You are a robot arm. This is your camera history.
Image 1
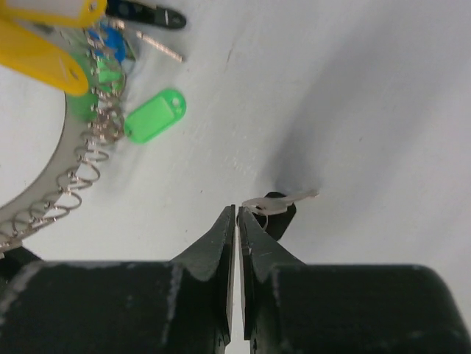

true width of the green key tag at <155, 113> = 2.2 centimetres.
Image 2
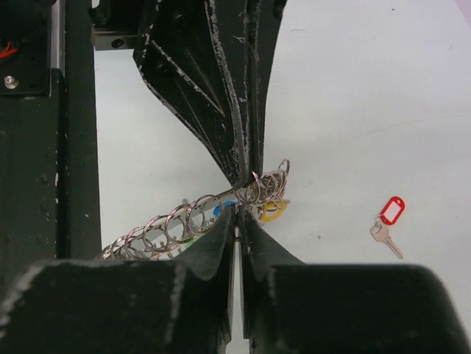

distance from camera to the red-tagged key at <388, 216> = 38.0 centimetres.
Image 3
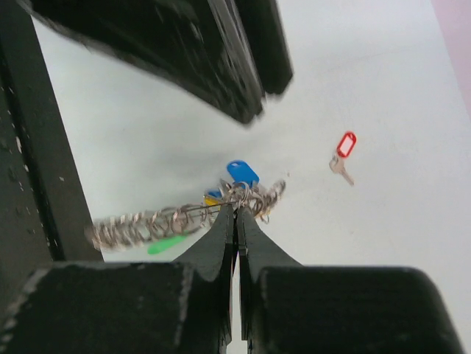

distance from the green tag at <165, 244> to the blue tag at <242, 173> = 12.7 centimetres.
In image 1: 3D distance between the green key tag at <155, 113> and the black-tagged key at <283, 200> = 10.4 centimetres.
